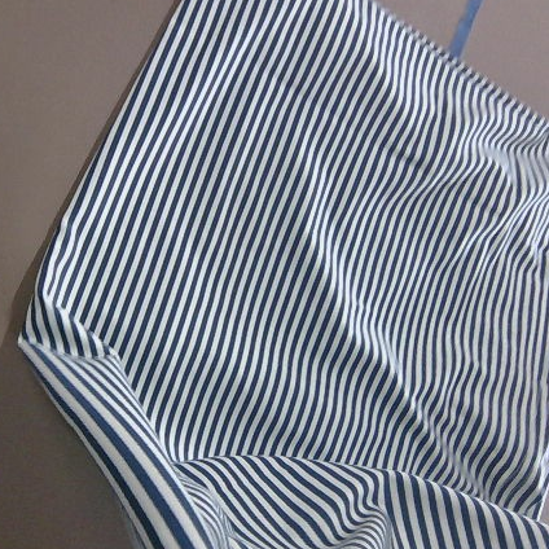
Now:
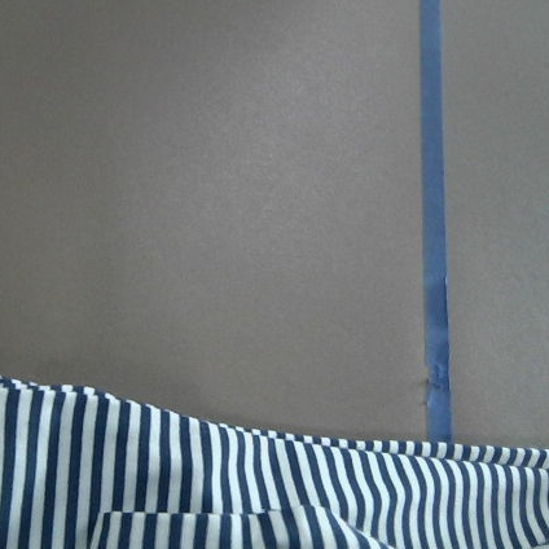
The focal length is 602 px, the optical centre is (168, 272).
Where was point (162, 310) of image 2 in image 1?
out of view
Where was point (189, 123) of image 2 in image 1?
out of view
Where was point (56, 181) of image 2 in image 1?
out of view
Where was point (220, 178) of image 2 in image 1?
out of view
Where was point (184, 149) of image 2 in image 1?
out of view
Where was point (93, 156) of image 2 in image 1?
out of view
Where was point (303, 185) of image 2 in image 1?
out of view
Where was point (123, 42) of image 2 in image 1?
out of view
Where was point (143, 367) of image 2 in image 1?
out of view
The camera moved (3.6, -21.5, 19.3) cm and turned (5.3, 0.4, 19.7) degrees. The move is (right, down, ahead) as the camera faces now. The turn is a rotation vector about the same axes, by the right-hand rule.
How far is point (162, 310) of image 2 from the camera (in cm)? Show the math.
Same point in image 1: out of view, so can't triangulate
Depth ~ 19.4 cm
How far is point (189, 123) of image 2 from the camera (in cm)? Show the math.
Same point in image 1: out of view, so can't triangulate
Depth ~ 21.3 cm
